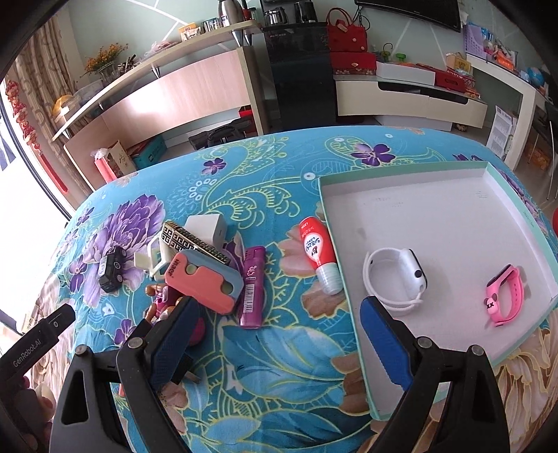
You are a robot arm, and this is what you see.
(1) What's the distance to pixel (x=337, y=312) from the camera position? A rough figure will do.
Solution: The picture puts pixel (x=337, y=312) at a depth of 0.16 m.
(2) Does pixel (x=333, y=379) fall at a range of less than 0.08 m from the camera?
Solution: nope
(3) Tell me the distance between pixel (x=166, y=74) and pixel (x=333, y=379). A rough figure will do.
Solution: The distance from pixel (x=166, y=74) to pixel (x=333, y=379) is 1.58 m.
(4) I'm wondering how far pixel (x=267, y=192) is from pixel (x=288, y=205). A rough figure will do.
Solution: The estimated distance from pixel (x=267, y=192) to pixel (x=288, y=205) is 0.03 m.
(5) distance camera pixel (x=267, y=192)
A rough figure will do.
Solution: The picture puts pixel (x=267, y=192) at a depth of 0.26 m.
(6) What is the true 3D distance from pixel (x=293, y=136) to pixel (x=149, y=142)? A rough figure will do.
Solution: The straight-line distance between pixel (x=293, y=136) and pixel (x=149, y=142) is 1.49 m.
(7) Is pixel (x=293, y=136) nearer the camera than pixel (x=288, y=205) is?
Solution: nope
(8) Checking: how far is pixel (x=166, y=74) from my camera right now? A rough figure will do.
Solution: The picture puts pixel (x=166, y=74) at a depth of 0.91 m.
